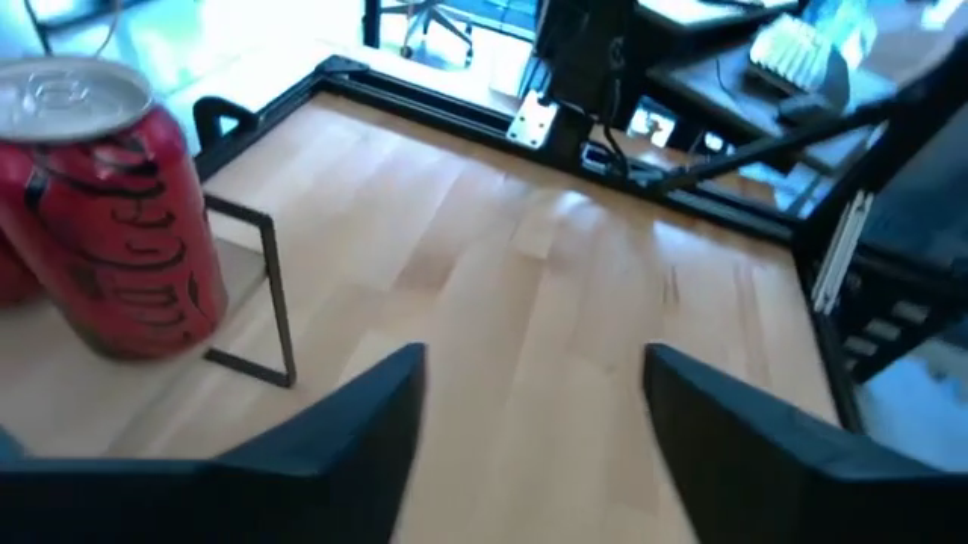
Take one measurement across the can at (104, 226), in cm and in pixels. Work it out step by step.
True span ≈ 12.5 cm
Endpoints: (63, 58), (137, 359)
Span in the image = √((137 - 63)² + (359 - 58)²) = 310 px
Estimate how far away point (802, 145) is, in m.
0.592
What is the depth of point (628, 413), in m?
0.451
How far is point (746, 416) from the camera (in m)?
0.070
